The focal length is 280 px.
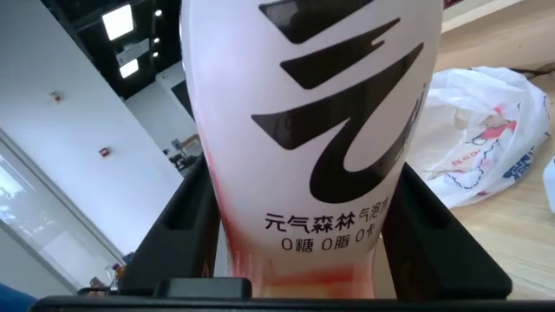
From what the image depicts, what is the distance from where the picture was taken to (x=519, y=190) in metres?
0.360

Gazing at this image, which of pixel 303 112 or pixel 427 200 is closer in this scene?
pixel 303 112

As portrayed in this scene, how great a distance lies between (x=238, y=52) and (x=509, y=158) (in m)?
0.438

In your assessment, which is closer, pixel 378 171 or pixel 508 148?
pixel 378 171

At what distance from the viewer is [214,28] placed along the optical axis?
0.180ft

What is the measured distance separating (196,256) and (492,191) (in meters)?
0.426

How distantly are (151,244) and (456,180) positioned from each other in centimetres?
42.7

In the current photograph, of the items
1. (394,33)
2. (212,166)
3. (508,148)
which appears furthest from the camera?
(508,148)

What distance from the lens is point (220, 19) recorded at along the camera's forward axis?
54 millimetres

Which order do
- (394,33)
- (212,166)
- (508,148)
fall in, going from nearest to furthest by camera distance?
1. (394,33)
2. (212,166)
3. (508,148)

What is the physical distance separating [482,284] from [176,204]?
83mm

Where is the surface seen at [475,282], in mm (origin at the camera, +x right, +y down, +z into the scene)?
(46, 29, 66)

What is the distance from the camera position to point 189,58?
6.3 centimetres

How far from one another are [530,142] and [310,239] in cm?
44.1

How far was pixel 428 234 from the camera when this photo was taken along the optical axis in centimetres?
7.8

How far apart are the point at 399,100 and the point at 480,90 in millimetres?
549

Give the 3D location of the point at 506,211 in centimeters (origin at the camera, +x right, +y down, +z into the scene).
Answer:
(28.5, 6.7, 34.8)

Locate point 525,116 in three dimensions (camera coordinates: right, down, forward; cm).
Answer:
(34.4, -5.6, 38.8)

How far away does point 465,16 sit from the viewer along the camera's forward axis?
21.81 inches

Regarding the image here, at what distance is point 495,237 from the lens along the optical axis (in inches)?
13.02

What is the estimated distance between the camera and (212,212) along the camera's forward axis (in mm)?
90

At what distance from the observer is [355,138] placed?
6.4 cm

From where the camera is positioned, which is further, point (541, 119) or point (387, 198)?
point (541, 119)
